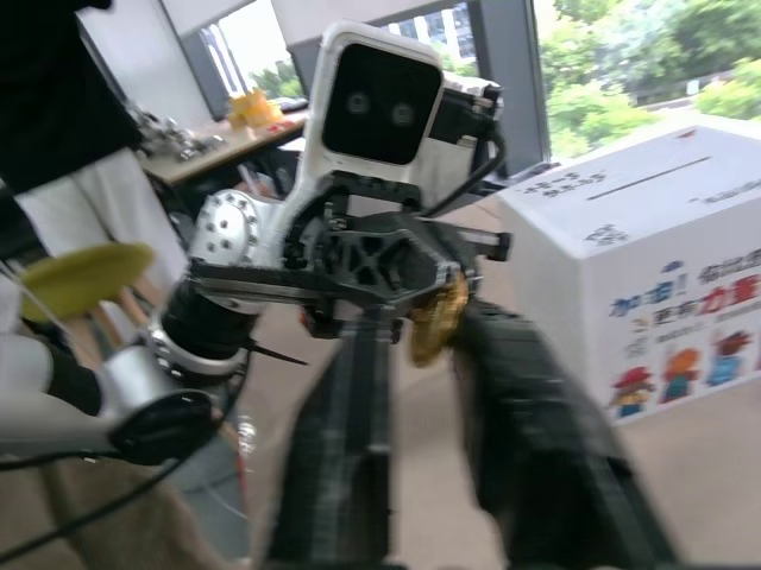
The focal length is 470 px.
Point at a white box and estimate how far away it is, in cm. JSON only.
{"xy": [635, 258], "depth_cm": 29.7}
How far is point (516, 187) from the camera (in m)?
0.392
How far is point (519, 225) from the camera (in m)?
0.367
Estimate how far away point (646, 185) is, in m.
0.333
